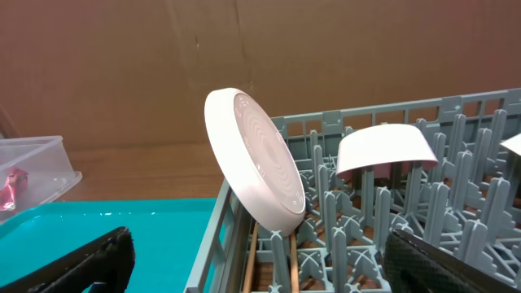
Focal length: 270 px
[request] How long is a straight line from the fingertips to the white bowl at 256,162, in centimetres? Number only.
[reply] 15.0
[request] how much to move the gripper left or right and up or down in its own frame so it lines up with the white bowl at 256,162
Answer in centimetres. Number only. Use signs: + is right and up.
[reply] [-0.3, -4.4]
